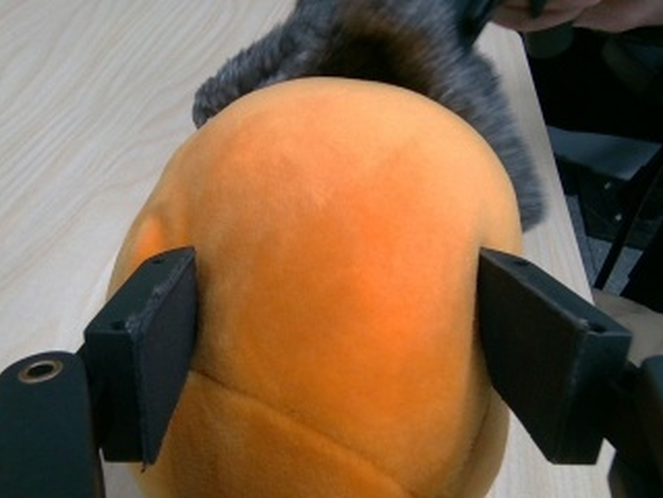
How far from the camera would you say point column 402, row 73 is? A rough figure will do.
It's about 0.15 m away.
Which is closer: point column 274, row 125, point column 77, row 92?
Pretty sure it's point column 274, row 125.
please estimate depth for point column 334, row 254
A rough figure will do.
Depth: 0.08 m.
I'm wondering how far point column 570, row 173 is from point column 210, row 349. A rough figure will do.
Around 1.58 m, point to point.
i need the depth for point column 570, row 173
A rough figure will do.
About 1.45 m.
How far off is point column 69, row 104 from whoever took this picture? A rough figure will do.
That's 0.26 m.
